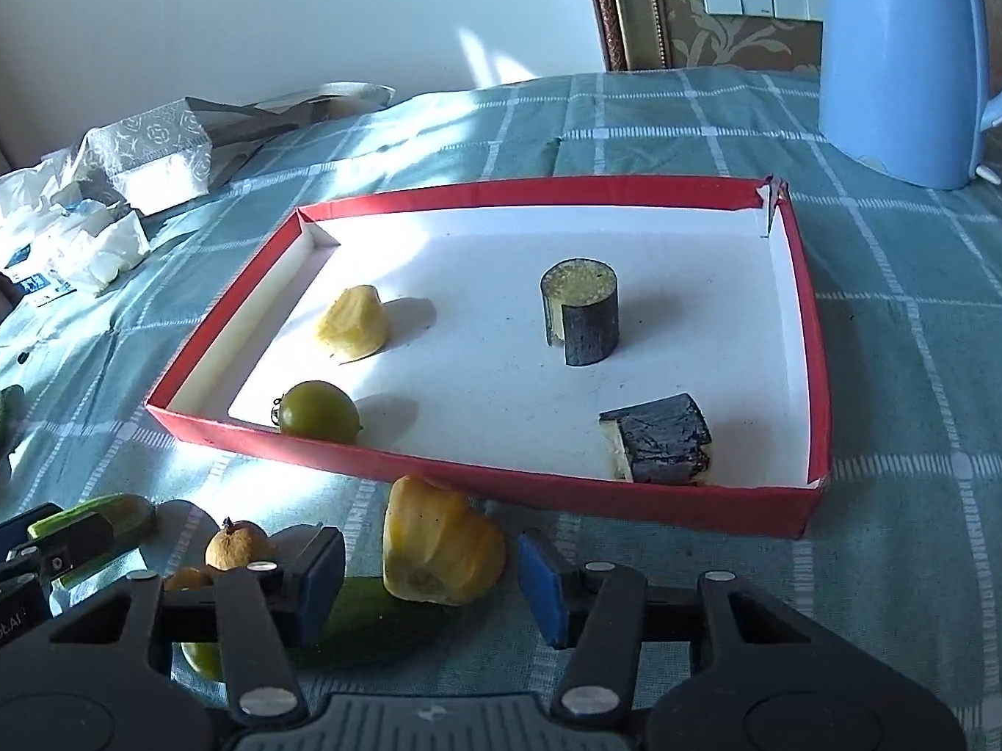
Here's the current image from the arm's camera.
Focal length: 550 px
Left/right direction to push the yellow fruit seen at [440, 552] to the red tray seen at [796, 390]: right.
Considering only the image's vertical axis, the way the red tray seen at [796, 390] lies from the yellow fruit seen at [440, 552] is up.
